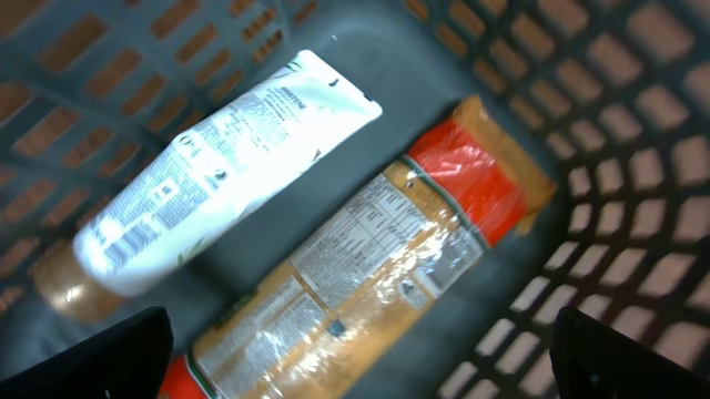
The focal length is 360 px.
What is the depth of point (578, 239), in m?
0.231
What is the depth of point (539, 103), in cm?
23.4
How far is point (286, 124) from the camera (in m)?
0.215
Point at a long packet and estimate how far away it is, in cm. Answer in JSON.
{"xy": [344, 297], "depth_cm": 21.8}
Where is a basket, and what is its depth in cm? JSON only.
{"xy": [585, 70], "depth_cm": 19.4}
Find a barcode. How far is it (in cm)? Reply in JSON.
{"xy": [141, 234], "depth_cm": 19.0}
